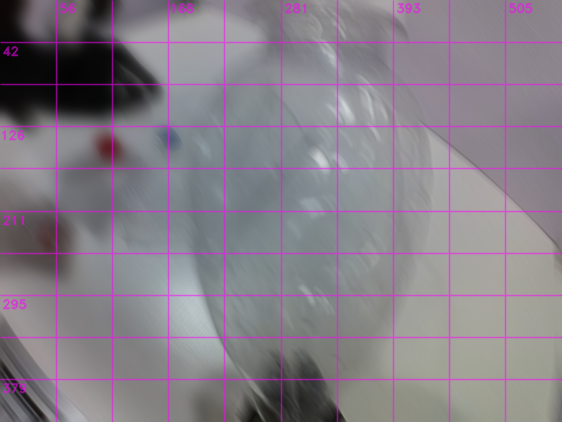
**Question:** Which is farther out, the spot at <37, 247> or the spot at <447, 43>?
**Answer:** The spot at <447, 43>.

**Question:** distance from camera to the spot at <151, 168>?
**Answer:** 0.359 meters.

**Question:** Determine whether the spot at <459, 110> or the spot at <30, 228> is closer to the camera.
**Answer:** The spot at <30, 228>.

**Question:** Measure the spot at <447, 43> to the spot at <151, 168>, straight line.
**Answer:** 0.542 meters.

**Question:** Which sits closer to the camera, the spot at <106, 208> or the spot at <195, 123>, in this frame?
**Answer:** The spot at <106, 208>.

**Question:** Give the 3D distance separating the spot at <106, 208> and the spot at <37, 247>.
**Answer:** 0.097 meters.

